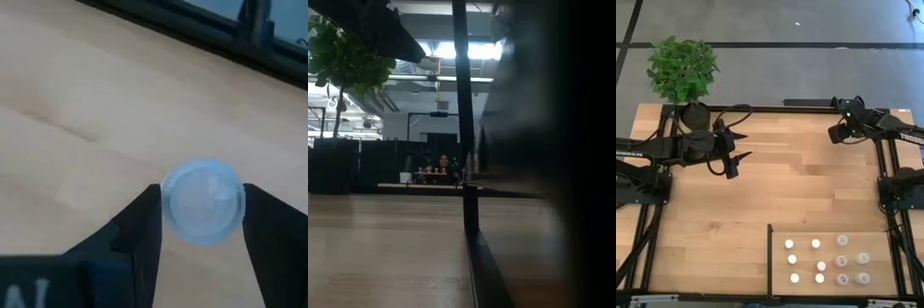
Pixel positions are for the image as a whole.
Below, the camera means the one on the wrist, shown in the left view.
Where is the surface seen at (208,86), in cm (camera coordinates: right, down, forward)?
(4.2, -5.1, 21.0)

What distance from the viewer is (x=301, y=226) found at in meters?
0.071

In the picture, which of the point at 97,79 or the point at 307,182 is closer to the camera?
the point at 307,182

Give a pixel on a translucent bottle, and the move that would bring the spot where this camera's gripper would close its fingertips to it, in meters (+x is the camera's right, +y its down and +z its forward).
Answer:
(202, 203), offset (-0.001, 0.000, -0.005)

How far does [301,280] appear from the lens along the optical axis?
0.062m

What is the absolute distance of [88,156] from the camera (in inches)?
7.91

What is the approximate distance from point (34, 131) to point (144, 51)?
10.1cm

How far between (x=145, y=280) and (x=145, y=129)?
5.43 inches

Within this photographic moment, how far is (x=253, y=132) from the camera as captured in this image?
0.660 ft

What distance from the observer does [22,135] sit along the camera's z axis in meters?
0.206

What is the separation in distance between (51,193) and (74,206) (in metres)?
0.018

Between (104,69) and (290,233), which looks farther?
(104,69)

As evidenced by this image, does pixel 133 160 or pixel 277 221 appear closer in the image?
pixel 277 221

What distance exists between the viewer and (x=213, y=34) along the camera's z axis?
0.666 ft

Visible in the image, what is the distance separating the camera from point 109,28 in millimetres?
222

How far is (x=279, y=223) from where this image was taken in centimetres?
7.4

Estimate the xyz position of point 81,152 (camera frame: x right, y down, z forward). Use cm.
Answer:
(-5.1, -0.2, 20.2)

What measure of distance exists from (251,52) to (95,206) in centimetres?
15.5
